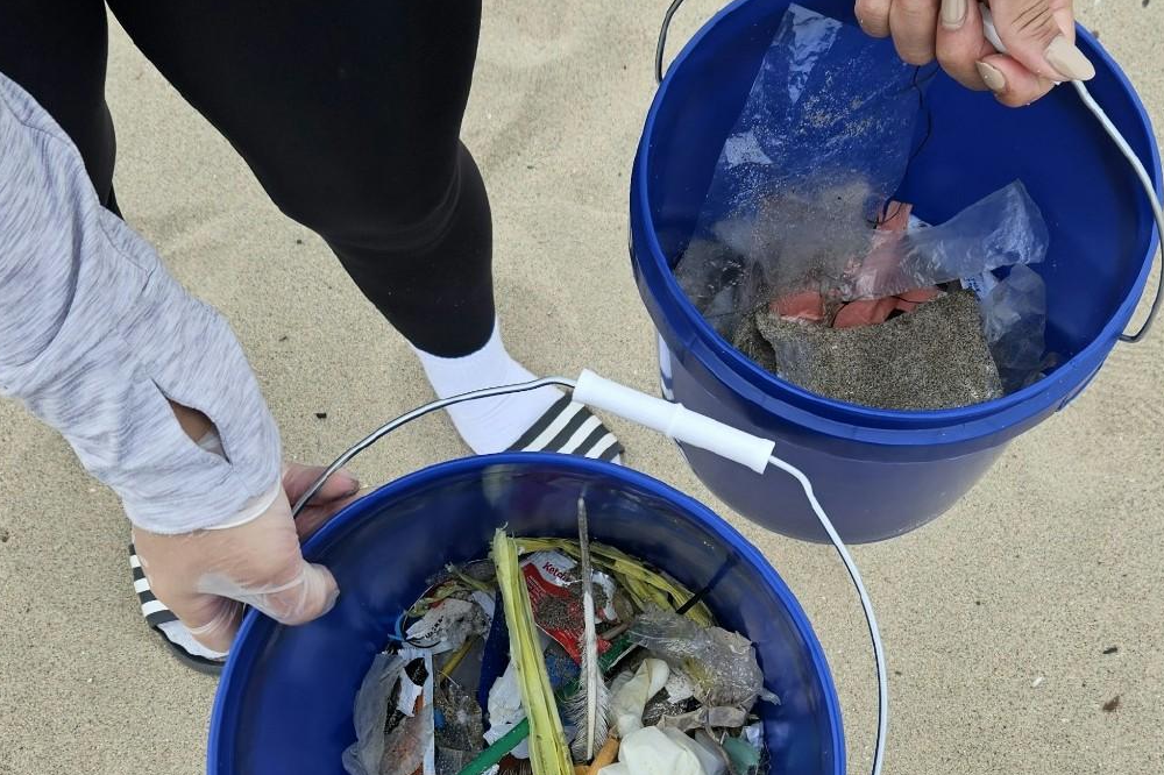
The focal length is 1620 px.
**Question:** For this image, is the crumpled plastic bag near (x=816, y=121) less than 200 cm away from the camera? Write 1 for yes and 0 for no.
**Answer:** 1

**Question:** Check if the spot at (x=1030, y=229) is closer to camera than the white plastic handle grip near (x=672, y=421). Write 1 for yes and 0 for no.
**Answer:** 0

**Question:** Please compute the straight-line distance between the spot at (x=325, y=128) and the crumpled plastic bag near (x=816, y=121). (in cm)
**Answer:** about 27.1 cm

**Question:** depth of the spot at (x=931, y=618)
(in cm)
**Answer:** about 96.2 cm

